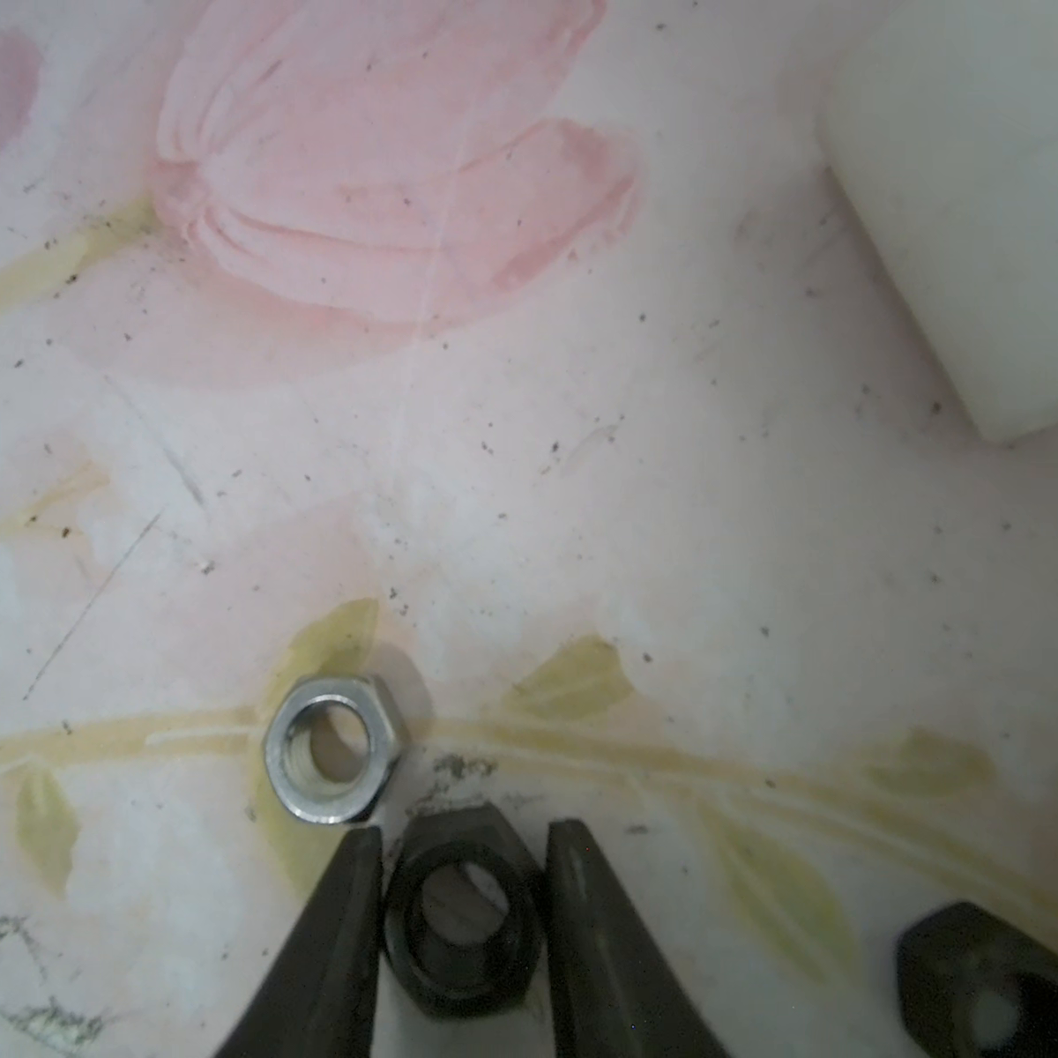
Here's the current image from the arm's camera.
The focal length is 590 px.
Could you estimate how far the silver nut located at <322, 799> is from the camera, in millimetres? Depth: 98 millimetres.
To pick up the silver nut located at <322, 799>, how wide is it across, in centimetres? Roughly 2.3 centimetres.
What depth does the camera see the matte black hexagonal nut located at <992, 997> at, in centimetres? Depth: 8.5 centimetres.
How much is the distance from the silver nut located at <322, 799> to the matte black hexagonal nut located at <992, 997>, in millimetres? roughly 103 millimetres
